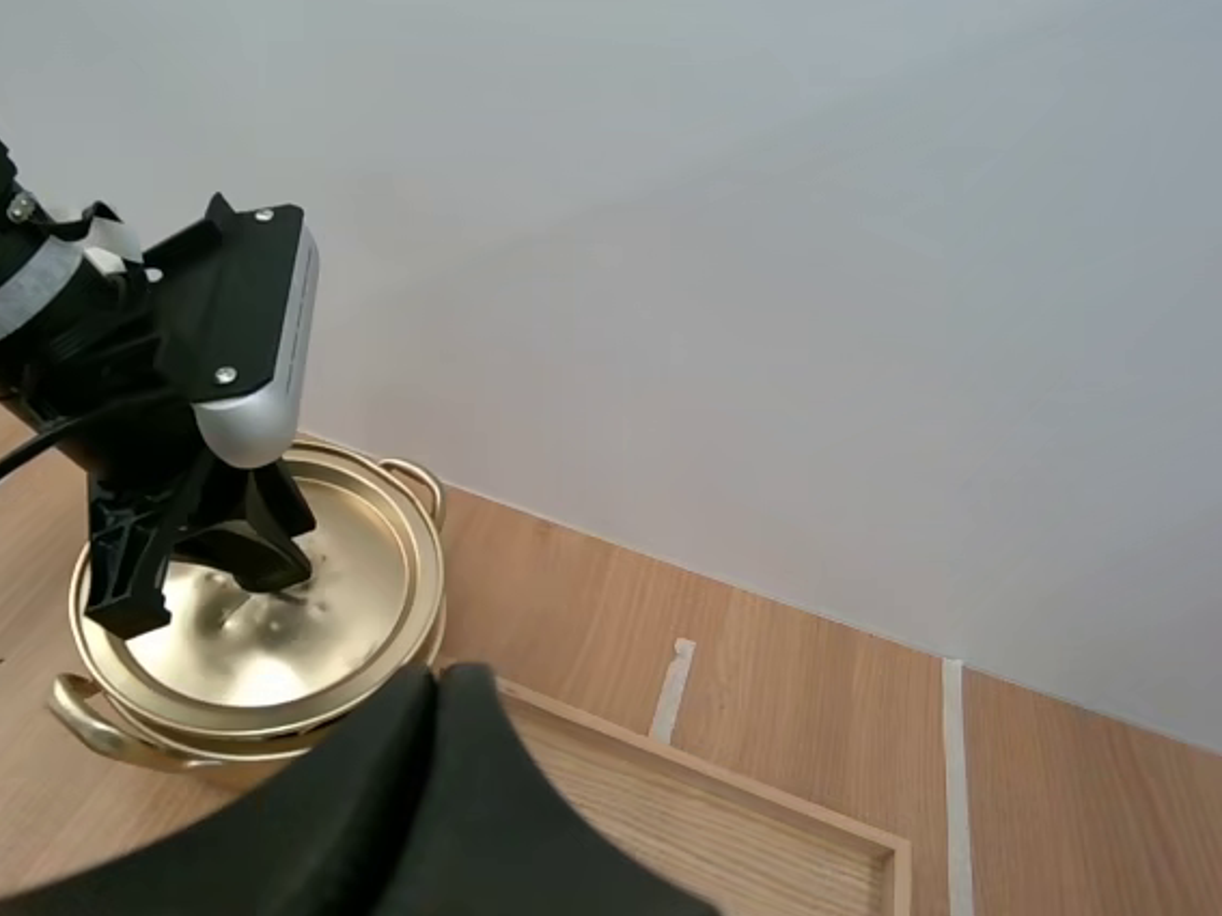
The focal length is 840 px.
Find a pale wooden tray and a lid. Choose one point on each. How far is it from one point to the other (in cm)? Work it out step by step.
Pale wooden tray: pixel (807, 882), depth ~ 40.0 cm
Lid: pixel (242, 662), depth ~ 37.6 cm
Offset across the image ~ 28.6 cm
Depth offset = 40.0 - 37.6 = 2.4 cm
Distance = sqrt(offset across the image**2 + depth offset**2) = sqrt(28.6**2 + 2.4**2) = 28.7 cm
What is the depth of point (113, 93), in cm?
47.7
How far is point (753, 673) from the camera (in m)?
0.500
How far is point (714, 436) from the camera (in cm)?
48.4
